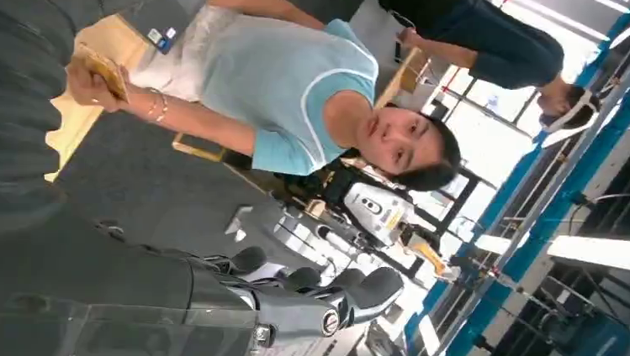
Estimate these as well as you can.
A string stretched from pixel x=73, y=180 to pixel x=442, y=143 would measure 1.60 m.
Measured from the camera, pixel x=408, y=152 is 0.77 m away.
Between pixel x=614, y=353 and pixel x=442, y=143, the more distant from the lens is pixel x=614, y=353.
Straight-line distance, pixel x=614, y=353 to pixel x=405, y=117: 1.56 m.
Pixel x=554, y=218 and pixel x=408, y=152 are 3.79 m apart.
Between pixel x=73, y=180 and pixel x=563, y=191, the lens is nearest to pixel x=73, y=180.
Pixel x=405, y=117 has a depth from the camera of 0.77 m.
